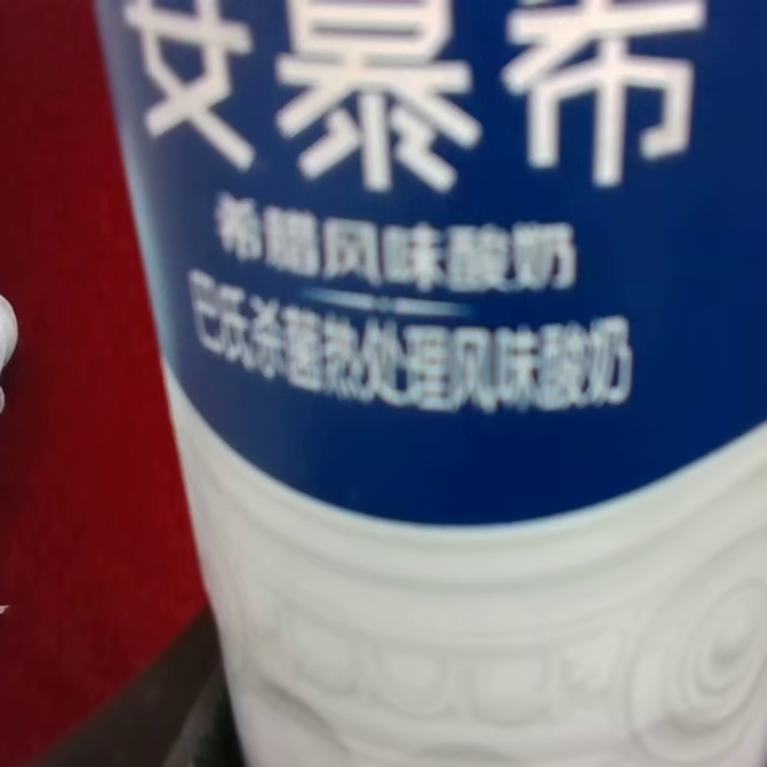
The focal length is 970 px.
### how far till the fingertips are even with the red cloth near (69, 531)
Around 231 millimetres

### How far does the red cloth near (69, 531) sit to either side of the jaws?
154 millimetres to the left

